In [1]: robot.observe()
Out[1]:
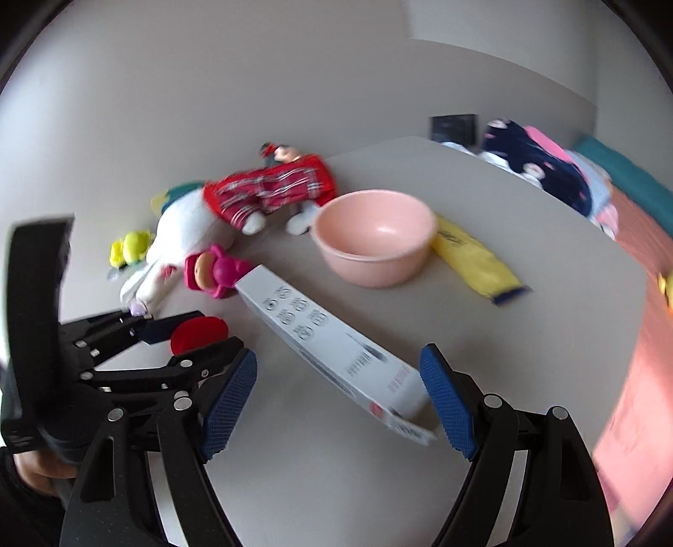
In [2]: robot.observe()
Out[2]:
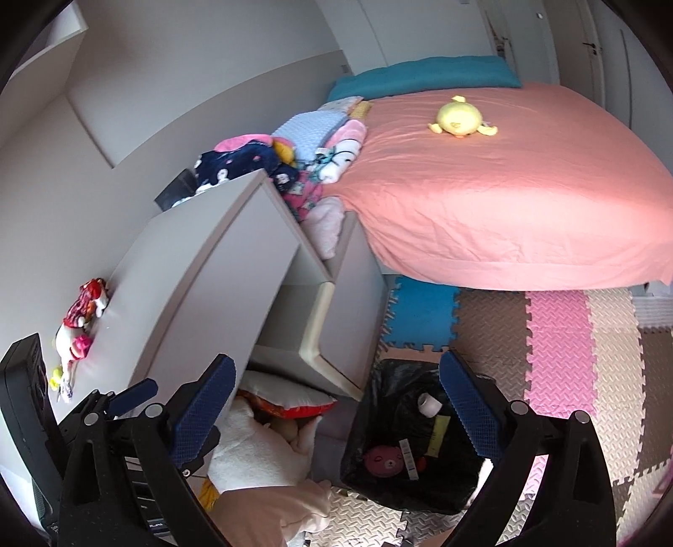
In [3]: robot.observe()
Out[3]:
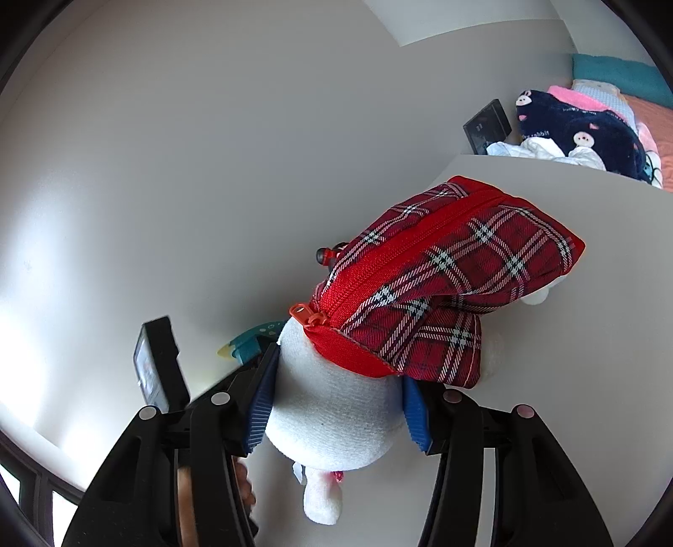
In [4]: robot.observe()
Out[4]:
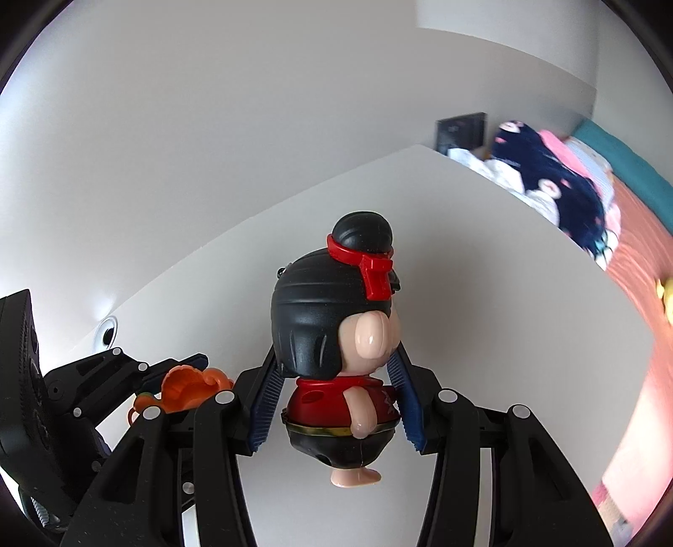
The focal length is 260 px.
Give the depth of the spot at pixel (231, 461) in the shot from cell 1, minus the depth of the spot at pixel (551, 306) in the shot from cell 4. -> -7.0 centimeters
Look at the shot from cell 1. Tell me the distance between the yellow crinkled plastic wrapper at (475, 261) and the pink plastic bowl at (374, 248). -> 8.2 centimeters
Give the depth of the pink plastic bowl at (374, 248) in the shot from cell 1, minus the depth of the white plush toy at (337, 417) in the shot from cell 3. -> 11.6 centimeters
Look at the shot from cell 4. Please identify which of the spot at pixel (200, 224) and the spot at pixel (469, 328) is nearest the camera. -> The spot at pixel (469, 328)
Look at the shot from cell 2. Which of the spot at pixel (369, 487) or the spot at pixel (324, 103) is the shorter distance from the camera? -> The spot at pixel (369, 487)
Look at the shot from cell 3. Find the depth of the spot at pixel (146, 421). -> 5.9 centimeters
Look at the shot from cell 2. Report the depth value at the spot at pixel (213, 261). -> 31.4 centimeters
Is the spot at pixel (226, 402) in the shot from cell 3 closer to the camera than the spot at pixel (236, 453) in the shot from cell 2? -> Yes
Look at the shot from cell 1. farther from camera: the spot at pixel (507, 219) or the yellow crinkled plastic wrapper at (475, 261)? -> The spot at pixel (507, 219)
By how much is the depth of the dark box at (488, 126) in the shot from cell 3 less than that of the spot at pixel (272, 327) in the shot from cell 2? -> 20.1 centimeters
